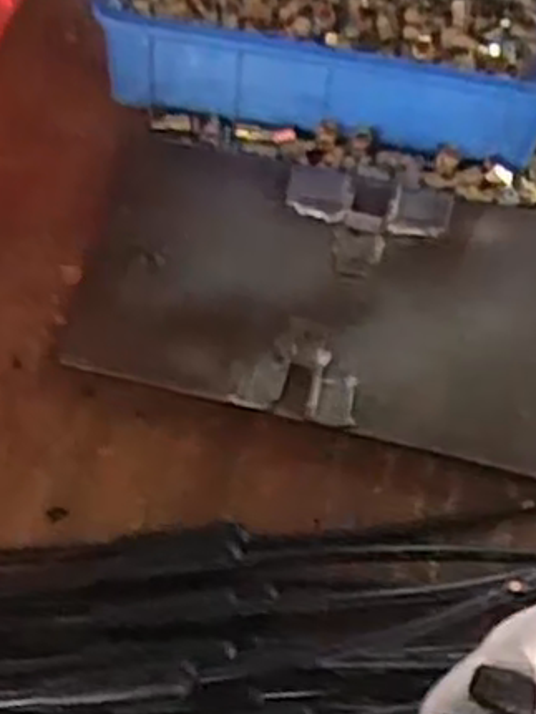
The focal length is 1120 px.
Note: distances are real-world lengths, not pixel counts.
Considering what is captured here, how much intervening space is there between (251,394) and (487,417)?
0.453 ft

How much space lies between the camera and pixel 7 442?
2.105ft

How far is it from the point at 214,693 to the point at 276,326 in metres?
0.232

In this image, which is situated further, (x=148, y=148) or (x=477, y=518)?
(x=148, y=148)

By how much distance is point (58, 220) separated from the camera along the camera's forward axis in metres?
0.722

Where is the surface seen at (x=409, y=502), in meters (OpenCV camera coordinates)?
(0.082, 0.084, 0.645)

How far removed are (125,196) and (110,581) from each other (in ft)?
0.883

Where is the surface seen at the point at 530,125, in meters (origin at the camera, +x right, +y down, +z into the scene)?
(0.160, -0.139, 0.717)

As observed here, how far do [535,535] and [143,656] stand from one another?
0.798 ft

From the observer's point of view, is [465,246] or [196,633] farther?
[465,246]

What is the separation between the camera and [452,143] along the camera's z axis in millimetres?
742

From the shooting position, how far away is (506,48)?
74.6 centimetres

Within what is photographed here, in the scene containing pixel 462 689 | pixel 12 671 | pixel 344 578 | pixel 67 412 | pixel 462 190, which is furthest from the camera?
pixel 462 190

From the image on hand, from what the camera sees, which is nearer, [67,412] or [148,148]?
[67,412]

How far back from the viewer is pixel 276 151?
74.3cm

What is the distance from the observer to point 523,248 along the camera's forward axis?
716 millimetres

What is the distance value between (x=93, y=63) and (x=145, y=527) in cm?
35.2

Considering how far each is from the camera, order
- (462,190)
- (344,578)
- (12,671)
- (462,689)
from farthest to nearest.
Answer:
(462,190), (344,578), (12,671), (462,689)

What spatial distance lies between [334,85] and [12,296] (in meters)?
0.234

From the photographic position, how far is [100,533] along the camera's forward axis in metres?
0.616

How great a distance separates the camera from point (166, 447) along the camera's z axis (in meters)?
0.637

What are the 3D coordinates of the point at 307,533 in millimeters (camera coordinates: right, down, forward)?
(23, 100, 629)

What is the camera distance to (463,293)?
2.295 feet
